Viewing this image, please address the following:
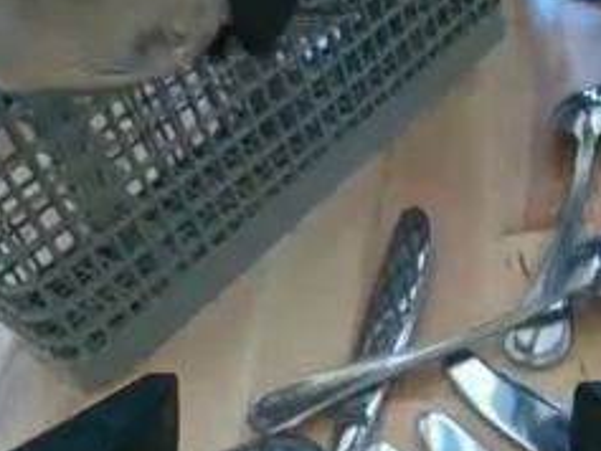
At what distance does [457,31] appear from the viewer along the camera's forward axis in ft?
1.449

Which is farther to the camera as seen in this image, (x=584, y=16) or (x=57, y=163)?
(x=584, y=16)

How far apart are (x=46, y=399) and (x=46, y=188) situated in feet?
0.316

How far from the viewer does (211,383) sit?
1.069 feet

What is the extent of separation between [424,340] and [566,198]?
0.294 feet

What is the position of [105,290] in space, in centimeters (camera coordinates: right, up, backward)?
(-8.1, -2.7, -34.2)

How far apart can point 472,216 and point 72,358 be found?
0.590ft

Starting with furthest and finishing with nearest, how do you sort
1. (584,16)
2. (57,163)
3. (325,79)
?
(584,16), (325,79), (57,163)

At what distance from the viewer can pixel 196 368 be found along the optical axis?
337mm

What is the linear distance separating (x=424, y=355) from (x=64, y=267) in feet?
0.482

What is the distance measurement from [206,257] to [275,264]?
1.22 inches

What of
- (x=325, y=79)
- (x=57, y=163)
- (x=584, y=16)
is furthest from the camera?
(x=584, y=16)

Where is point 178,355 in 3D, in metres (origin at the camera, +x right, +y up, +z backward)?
(-0.052, -0.056, -0.348)

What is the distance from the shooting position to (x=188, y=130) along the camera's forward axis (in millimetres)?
350

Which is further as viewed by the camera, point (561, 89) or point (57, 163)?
point (561, 89)

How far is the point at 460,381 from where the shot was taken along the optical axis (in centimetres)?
28.1

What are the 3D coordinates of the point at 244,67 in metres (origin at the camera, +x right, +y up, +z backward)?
(-0.024, 0.068, -0.359)

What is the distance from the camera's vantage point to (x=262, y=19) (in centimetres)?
18.5

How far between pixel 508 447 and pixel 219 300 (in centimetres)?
15.6

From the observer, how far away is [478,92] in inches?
16.86

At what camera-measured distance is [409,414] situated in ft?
0.915

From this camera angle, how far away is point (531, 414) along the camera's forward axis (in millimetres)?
259

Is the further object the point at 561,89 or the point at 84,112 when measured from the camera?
the point at 561,89
